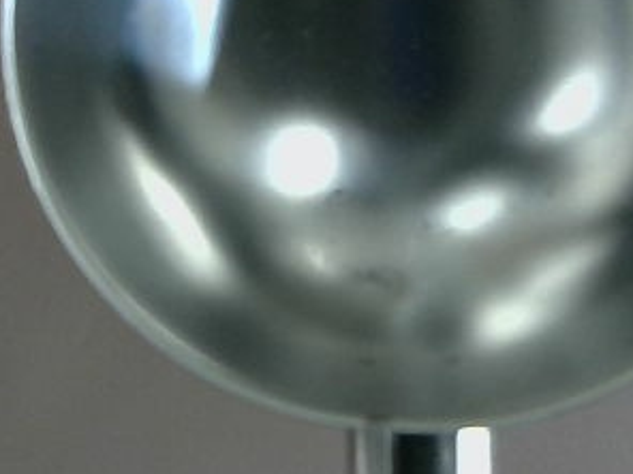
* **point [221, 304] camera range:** 0.121 meters
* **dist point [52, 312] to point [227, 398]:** 0.079 meters
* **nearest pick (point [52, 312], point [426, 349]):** Point [426, 349]
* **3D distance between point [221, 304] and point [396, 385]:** 0.023 meters
